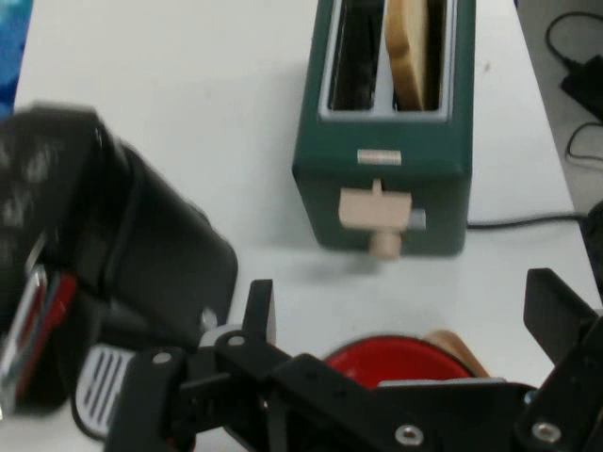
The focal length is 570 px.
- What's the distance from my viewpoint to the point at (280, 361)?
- 4.9 inches
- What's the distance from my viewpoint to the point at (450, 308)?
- 19.9 inches
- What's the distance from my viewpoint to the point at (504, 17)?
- 24.7 inches
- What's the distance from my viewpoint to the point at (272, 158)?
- 23.8 inches
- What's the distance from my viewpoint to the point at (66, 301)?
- 13.1 inches
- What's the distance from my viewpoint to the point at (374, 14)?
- 19.7 inches
